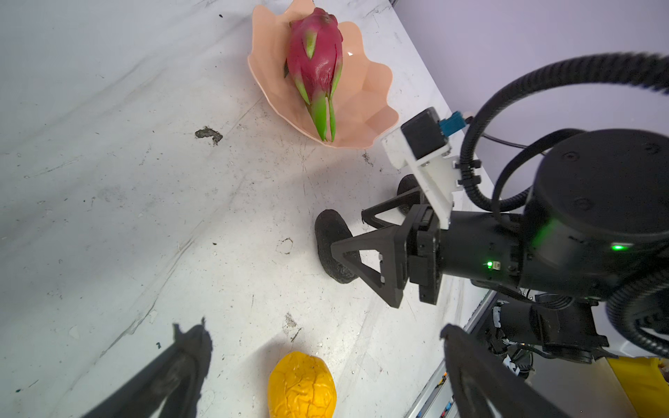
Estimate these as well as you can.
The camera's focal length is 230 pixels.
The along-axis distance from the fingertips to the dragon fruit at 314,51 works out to 30.9 centimetres.
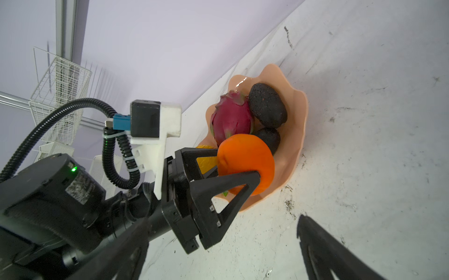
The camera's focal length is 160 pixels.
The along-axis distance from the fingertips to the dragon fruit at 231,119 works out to 21.2 centimetres.
